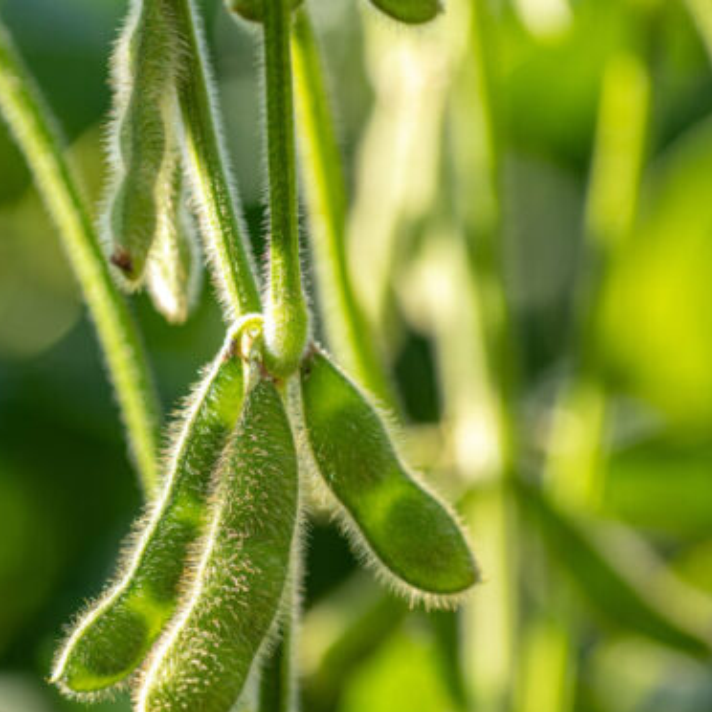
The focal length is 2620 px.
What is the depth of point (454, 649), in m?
0.408
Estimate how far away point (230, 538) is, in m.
0.292
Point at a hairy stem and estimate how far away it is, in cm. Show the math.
Pixel: (332, 217)
Edge pixels: (297, 14), (381, 400)
Apparent span = √((381 - 297)² + (400 - 14)²) = 395 px
True span ≈ 5.3 cm
Distance = focal length · true span / apparent span = 2620 · 5.3 / 395 = 35.2 cm
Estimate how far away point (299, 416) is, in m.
0.302
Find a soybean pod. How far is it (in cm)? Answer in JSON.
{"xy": [230, 578], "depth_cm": 29.1}
